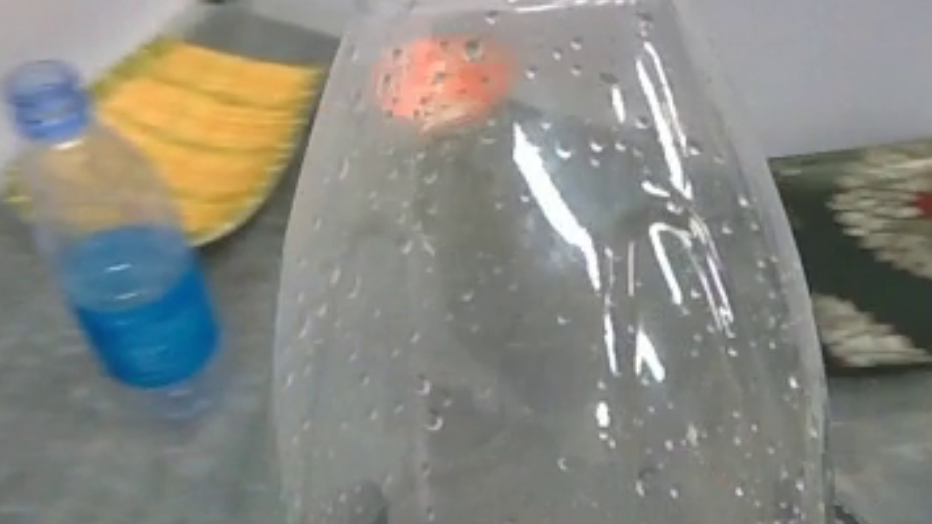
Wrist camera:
**Question:** After a vertical flip of this frame, where would the blue cap near x=48, y=100 appear: left or right?
a) left b) right
**Answer:** a) left

**Question:** Someone directly in front of the camera, looking back at it, wants to face the blue cap near x=48, y=100. Should they turn right or left?
a) left b) right
**Answer:** b) right

**Question:** If the bottle near x=119, y=252 and the blue cap near x=48, y=100 were each packed in a box cut exactly to size, which box would the blue cap near x=48, y=100 go into, the bigger box or the smaller box?
a) the bigger box b) the smaller box
**Answer:** b) the smaller box

**Question:** Which side should I shove the bottle near x=119, y=252 from, right or left, so it slides out of the frame across the closer side edge?
a) right b) left
**Answer:** a) right

